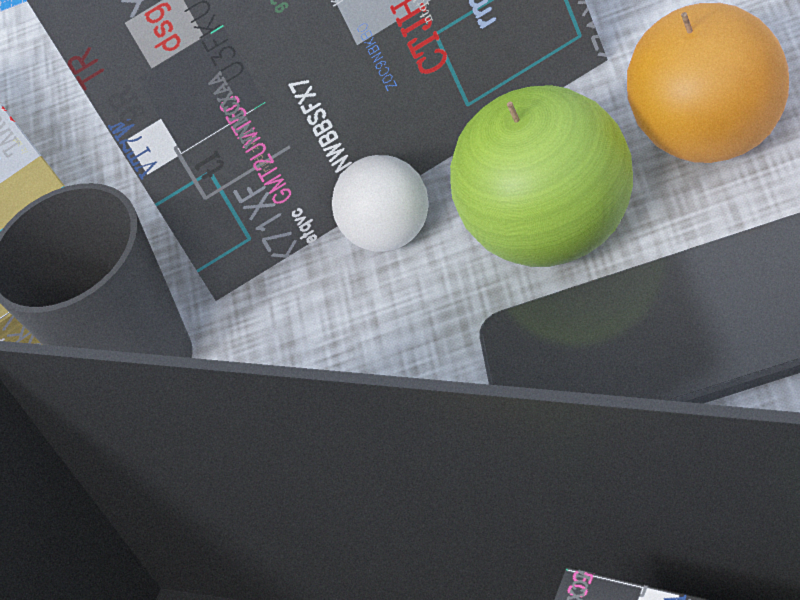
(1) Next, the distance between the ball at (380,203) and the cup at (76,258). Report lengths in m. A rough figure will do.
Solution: 0.14 meters
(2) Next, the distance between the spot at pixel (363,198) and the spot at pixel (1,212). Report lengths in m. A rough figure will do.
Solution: 0.19 meters
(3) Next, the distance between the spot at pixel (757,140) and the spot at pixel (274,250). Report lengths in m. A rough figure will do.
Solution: 0.22 meters
